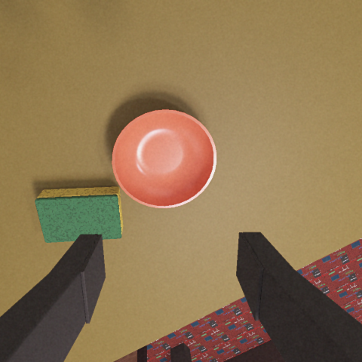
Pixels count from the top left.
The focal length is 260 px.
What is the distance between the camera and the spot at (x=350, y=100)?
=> about 334 millimetres
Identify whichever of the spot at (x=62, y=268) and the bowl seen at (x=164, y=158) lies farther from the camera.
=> the bowl seen at (x=164, y=158)
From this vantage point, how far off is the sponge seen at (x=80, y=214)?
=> about 321 millimetres
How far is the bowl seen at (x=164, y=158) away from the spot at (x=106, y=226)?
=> about 113 millimetres
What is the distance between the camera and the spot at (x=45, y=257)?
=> about 376 millimetres
